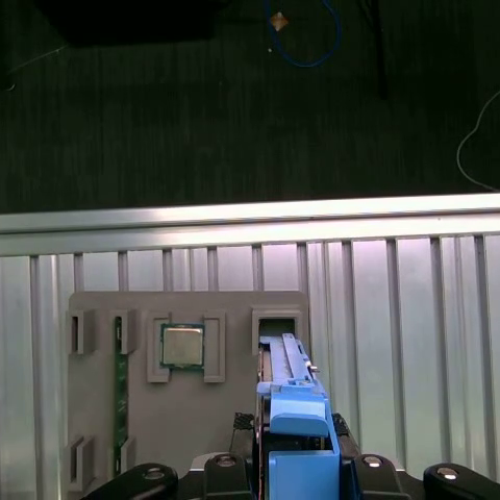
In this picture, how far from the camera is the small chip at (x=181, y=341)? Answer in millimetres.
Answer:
341 millimetres
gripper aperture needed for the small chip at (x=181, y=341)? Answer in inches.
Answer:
1.3 inches
